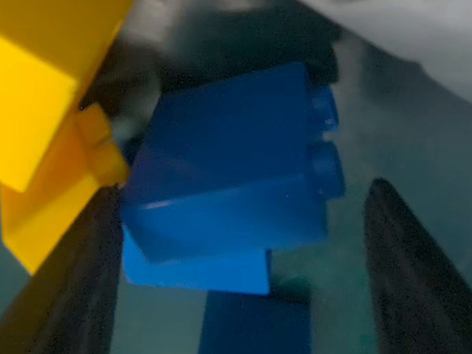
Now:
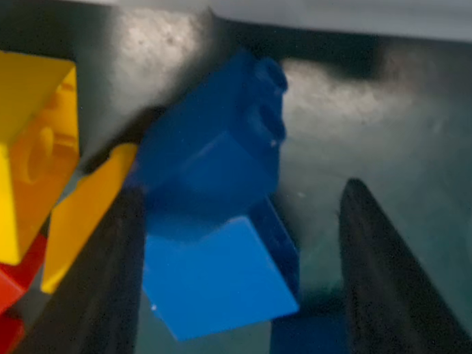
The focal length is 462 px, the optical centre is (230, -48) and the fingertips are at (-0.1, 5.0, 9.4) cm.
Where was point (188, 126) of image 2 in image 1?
[239, 134]
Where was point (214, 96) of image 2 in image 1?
[275, 111]
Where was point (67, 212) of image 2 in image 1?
[57, 150]
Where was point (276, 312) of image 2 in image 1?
[234, 289]
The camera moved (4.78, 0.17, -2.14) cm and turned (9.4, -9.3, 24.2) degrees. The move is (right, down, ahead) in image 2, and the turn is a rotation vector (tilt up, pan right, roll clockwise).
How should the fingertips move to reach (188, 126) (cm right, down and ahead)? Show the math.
Same point in image 1: (239, 134)
Lens distortion: small
Corrected for the turn = (239, 134) rotated by (-9.4, 9.3, -24.2) degrees = (417, 194)
Parallax in x = 417 - 188 = 229 px
Pixels from centre = 417 - 230 = 187 px
Depth = (focal length * move right - pixels from centre * move ahead) / parallax = (462 * 4.78 - 187 * (-2.14)) / 229 = (2208.36 - (-400.18)) / 229 = 2608.54 / 229 = 11.4 cm
Right of the camera: about -1.0 cm
Down from the camera: about 4.0 cm
From the fingertips = (right, down, depth) - fingertips = (-1.0, 4.0, 11.4) - (-0.1, 5.0, 9.4) = (-0.9, -1.0, 2.0) cm
Would the fingertips close on that exact spot? no
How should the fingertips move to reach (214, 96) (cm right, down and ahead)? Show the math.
Same point in image 1: (275, 111)
Lens distortion: small
Corrected for the turn = (275, 111) rotated by (-9.4, 9.3, -24.2) degrees = (443, 155)
Parallax in x = 443 - 214 = 229 px
Pixels from centre = 443 - 230 = 213 px
Depth = (focal length * move right - pixels from centre * move ahead) / parallax = (462 * 4.78 - 213 * (-2.14)) / 229 = (2208.36 - (-455.82)) / 229 = 2664.18 / 229 = 11.6 cm
Right of the camera: about -0.4 cm
Down from the camera: about 3.4 cm
From the fingertips = (right, down, depth) - fingertips = (-0.4, 3.4, 11.6) - (-0.1, 5.0, 9.4) = (-0.3, -1.6, 2.2) cm
Would the fingertips close on that exact spot? no
